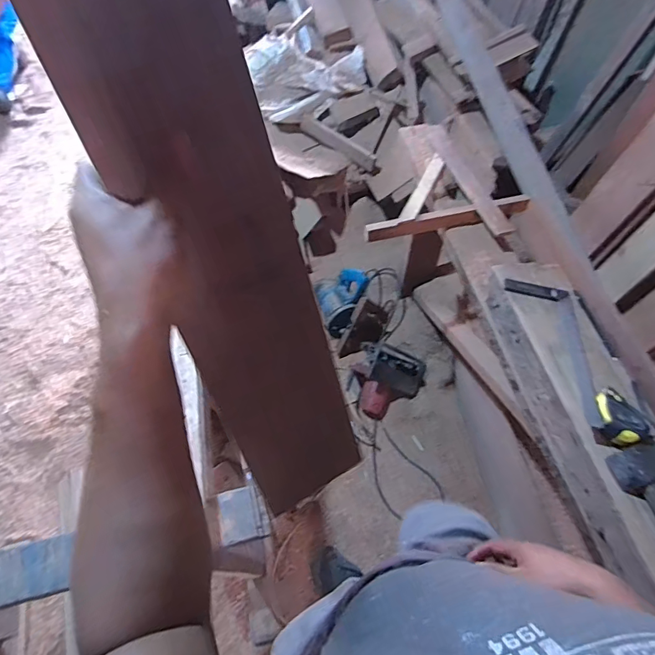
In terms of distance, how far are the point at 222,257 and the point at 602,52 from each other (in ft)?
5.356

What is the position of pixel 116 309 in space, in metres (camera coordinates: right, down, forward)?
(-0.143, -0.012, 0.299)

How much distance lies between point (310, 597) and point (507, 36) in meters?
1.879

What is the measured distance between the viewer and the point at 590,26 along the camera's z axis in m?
1.456

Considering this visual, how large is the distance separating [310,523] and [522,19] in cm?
196.9

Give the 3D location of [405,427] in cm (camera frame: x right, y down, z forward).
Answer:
(26.6, 34.0, 150.3)

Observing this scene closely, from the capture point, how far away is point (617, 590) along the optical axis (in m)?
0.474

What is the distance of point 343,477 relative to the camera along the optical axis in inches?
55.84

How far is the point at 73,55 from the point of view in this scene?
27.6 cm

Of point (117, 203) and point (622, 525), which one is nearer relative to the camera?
point (117, 203)

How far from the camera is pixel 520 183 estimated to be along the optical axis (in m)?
1.237

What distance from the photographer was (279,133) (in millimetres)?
1661

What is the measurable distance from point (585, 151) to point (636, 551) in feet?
4.529

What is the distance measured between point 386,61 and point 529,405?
151.5 cm

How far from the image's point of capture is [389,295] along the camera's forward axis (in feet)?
5.383

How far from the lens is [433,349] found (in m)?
1.589

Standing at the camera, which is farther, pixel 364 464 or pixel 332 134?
pixel 332 134

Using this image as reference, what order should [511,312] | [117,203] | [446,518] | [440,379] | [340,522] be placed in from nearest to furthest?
[117,203] < [446,518] < [511,312] < [340,522] < [440,379]

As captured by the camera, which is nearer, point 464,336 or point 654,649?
point 654,649

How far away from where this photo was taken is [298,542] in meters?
1.317

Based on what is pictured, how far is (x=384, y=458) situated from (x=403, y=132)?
39.87 inches

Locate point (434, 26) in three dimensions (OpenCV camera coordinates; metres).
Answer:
(0.377, -1.058, 1.557)

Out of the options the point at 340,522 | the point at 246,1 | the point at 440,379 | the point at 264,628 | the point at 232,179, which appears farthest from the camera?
the point at 246,1
